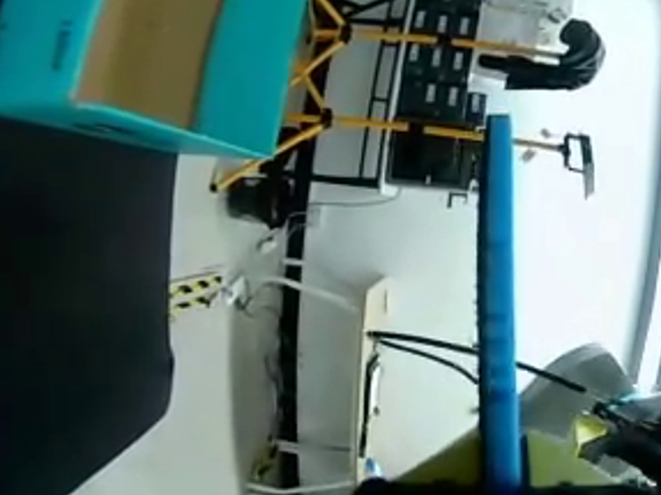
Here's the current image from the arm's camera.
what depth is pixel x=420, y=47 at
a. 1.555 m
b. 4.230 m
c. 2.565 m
c
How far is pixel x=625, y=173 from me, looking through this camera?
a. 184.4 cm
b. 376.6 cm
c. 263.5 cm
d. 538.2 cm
c
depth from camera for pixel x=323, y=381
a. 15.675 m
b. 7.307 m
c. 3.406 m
c
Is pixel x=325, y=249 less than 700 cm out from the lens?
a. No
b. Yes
b
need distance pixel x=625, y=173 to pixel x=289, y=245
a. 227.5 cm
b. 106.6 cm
a
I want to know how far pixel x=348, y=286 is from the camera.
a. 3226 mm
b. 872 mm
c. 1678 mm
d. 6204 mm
a
